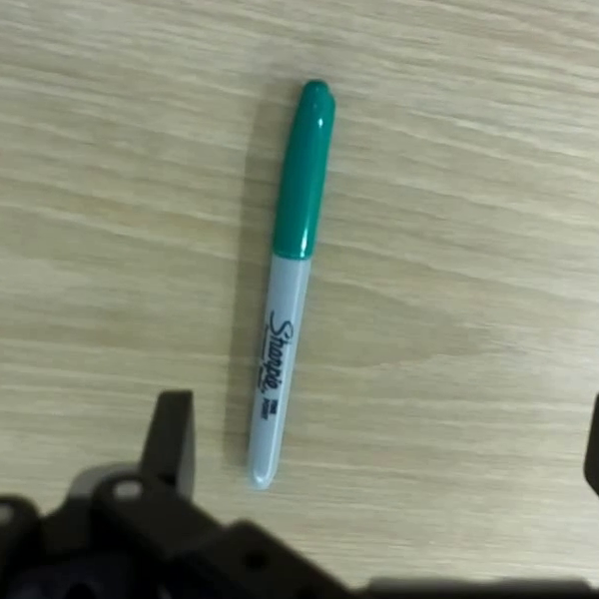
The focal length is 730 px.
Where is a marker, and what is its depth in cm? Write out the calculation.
Pixel: (289, 284)
Edge pixels: (256, 486), (317, 80)
Apparent size = sqrt((317 - 256)^2 + (486 - 80)^2) = 411 px
Real size ≈ 13.1 cm
Depth = focal length * real size / apparent size = 730 * 13.1 / 411 = 23.3 cm
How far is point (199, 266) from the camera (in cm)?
22.5
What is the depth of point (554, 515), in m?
0.284
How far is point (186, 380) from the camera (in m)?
0.240
